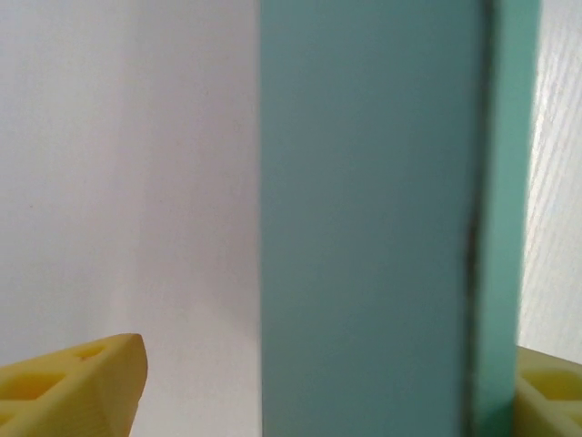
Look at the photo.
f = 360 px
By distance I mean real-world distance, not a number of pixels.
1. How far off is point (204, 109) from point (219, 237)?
Around 5.7 cm, point to point.
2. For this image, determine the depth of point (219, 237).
Roughly 16.4 cm from the viewpoint.
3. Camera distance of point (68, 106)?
16.2 cm, roughly.
